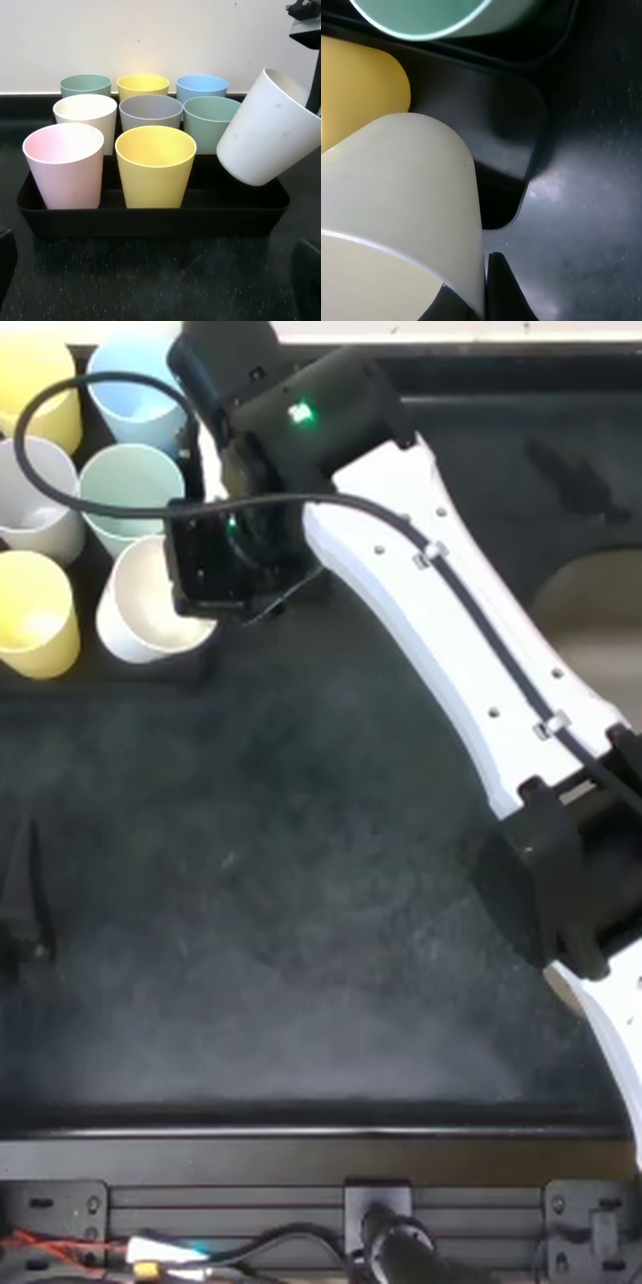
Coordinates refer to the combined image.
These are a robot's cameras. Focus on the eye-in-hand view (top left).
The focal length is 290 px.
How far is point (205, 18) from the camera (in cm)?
42.9
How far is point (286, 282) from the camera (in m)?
0.248
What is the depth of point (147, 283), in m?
0.247
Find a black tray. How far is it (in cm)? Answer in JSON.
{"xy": [153, 219], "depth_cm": 27.0}
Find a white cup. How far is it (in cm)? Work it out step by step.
Location: (276, 129)
Edges: (237, 111), (305, 156)
Size in pixels = √((305 − 237)² + (156 − 111)²) = 82 px
Physical size ≈ 6.2 cm
Distance from the camera = focal length × physical size ÷ size in pixels = 290 × 6.2 ÷ 82 = 21.9 cm
